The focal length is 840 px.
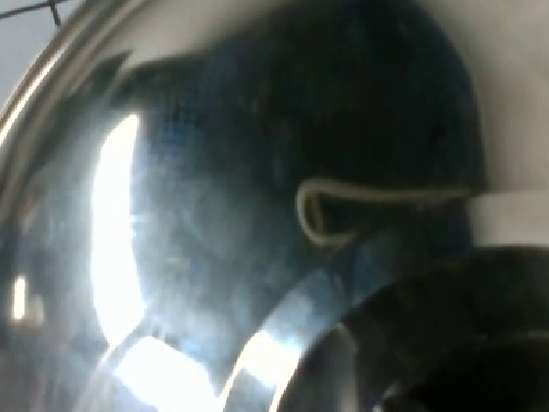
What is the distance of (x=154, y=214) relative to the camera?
0.18m

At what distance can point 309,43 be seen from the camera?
0.18 m

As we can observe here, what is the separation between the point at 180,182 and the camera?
0.18 m

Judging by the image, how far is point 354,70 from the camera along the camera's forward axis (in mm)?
179

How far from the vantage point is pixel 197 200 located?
179 millimetres

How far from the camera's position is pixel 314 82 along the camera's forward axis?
0.588 ft

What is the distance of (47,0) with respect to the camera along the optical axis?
41.2 centimetres

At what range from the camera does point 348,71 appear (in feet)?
0.59
